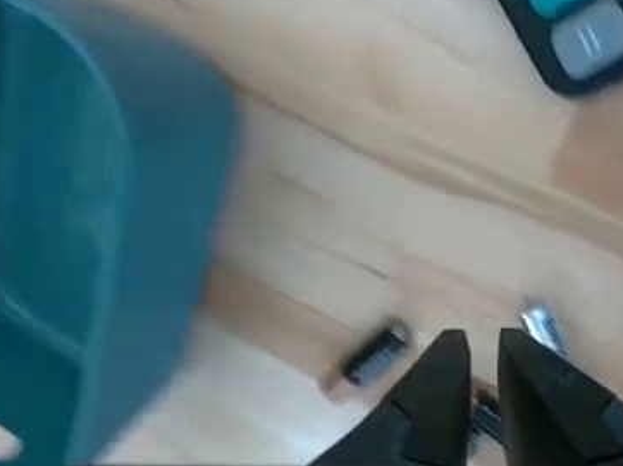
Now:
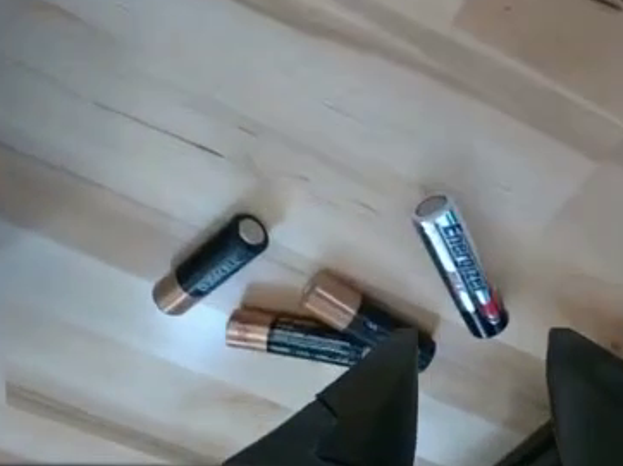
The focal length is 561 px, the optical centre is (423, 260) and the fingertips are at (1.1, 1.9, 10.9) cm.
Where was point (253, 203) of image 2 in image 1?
[402, 311]
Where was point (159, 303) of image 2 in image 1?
[326, 393]
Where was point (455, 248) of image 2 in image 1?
[548, 337]
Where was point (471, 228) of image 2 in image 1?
[562, 326]
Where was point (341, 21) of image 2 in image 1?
[472, 185]
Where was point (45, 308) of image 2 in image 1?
[233, 404]
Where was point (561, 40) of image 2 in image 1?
[614, 189]
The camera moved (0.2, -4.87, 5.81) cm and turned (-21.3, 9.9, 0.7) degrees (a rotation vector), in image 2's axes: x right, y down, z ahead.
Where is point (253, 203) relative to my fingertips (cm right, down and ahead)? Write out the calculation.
In image 1: (402, 311)
Lens distortion: small
With the camera's turn undone = (402, 311) rotated by (21.3, -9.9, -0.7) degrees = (299, 97)
Parallax in y = 97 - 203 = -106 px
Pixels from centre = 97 - 260 = -163 px
Depth = (focal length · move down - pixels from centre · move ahead) / parallax = (561 · (-4.87) - (-163) · 5.81) / (-106) = (-2732.07 - (-947.03)) / (-106) = -1785.04 / (-106) = 16.8 cm
Right of the camera = (x - centre x) · depth / focal length = (253 - 423) · 16.8 / 561 = -5.1 cm
Down from the camera = (y - centre y) · depth / focal length = (203 - 260) · 16.8 / 561 = -1.7 cm
Offset = (right, down, depth) - fingertips = (-5.1, -1.7, 16.8) - (1.1, 1.9, 10.9) = (-6.2, -3.6, 5.9) cm
Between the fingers? no
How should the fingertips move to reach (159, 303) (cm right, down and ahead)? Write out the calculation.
In image 1: (326, 393)
Lens distortion: small
With the camera's turn undone = (326, 393) rotated by (21.3, -9.9, -0.7) degrees = (224, 184)
Parallax in y = 184 - 303 = -119 px
Pixels from centre = 184 - 260 = -76 px
Depth = (focal length · move down - pixels from centre · move ahead) / parallax = (561 · (-4.87) - (-76) · 5.81) / (-119) = (-2732.07 - (-441.56)) / (-119) = -2290.51 / (-119) = 19.2 cm
Right of the camera = (x - centre x) · depth / focal length = (159 - 423) · 19.2 / 561 = -9.0 cm
Down from the camera = (y - centre y) · depth / focal length = (303 - 260) · 19.2 / 561 = 1.5 cm
Offset = (right, down, depth) - fingertips = (-9.0, 1.5, 19.2) - (1.1, 1.9, 10.9) = (-10.1, -0.4, 8.3) cm
Between the fingers? no
